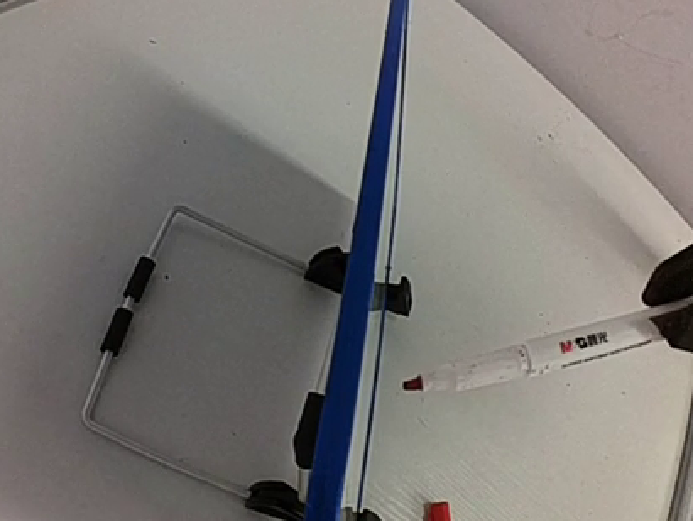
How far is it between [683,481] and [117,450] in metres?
0.481

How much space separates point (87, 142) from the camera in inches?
14.25

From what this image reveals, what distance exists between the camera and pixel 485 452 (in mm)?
374

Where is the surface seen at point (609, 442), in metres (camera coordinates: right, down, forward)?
(0.221, 0.151, 0.432)

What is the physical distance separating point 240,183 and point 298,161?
0.189ft

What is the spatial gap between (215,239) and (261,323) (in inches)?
2.55

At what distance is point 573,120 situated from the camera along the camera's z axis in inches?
27.97

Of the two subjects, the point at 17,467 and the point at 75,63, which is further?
the point at 75,63

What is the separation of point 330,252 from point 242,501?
0.583 ft

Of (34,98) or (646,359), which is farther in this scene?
(646,359)

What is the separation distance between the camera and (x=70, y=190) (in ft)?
1.105

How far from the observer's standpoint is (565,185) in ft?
1.996

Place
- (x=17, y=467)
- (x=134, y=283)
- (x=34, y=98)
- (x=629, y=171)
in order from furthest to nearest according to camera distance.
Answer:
(x=629, y=171), (x=34, y=98), (x=134, y=283), (x=17, y=467)

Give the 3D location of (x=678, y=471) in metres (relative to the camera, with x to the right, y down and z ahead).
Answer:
(0.314, 0.196, 0.456)

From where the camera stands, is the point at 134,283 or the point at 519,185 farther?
the point at 519,185

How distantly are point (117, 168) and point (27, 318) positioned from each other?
12.5cm

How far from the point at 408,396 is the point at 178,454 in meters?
0.155

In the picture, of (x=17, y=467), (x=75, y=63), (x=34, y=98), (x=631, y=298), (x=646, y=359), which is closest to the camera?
(x=17, y=467)

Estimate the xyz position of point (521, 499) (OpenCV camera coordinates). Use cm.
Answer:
(12.3, 16.6, 36.5)

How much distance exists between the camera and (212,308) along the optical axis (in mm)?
340

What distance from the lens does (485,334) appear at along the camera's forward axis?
0.432 m

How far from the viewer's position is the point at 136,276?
32.3 centimetres

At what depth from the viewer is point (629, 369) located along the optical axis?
1.617 ft
